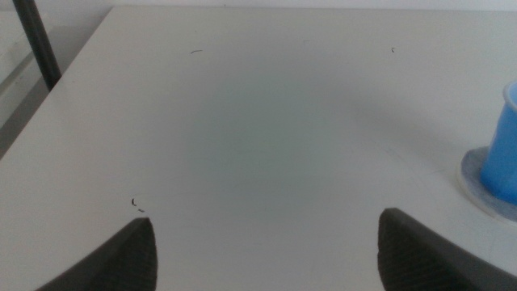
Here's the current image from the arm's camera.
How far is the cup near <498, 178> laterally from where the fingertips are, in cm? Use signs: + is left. -18
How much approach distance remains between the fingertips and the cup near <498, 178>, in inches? 6
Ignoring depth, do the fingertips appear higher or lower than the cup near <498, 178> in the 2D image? lower
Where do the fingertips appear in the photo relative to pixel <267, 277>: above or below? above
